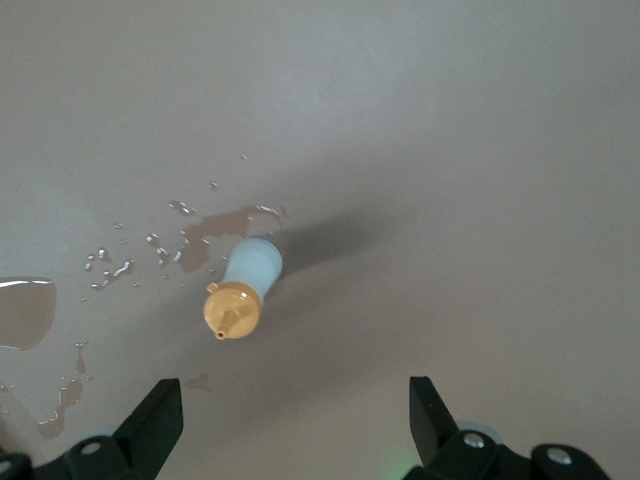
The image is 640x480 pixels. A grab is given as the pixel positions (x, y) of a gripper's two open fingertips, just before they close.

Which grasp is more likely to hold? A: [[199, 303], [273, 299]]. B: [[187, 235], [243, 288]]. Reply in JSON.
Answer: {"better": "A", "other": "finger_hits_object"}

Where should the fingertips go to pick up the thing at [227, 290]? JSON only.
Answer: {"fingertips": [[200, 283], [271, 314]]}

